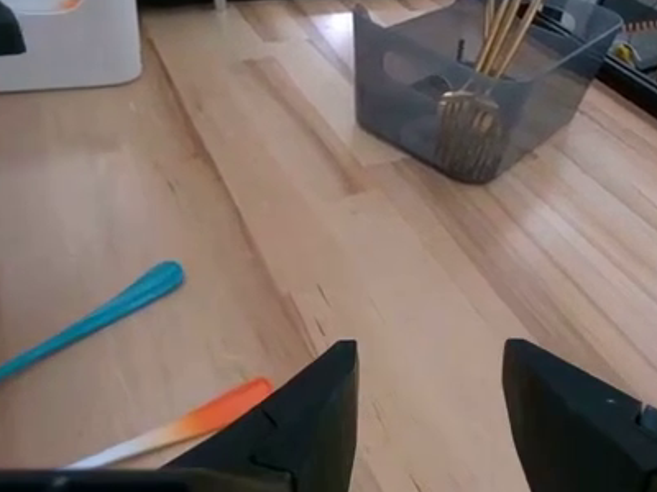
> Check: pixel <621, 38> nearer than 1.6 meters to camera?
No
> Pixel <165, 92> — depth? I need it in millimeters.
425 millimeters or so.
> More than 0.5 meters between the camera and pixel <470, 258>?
No
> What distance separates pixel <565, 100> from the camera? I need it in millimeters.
Its depth is about 392 millimeters.
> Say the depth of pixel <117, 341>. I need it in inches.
That's 10.1 inches.
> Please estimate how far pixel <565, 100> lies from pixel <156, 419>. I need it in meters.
I get 0.352 meters.
